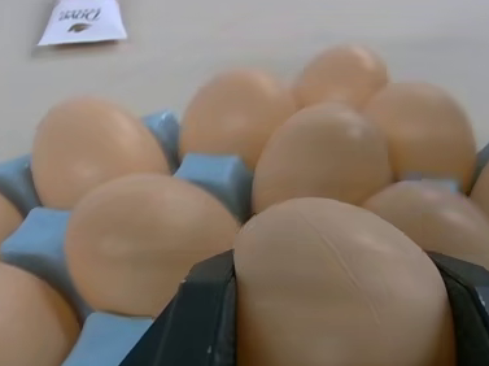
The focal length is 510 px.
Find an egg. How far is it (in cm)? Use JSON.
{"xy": [335, 325], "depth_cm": 7.6}
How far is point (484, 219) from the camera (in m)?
0.145
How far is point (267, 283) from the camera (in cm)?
8.2
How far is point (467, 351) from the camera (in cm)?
7.6
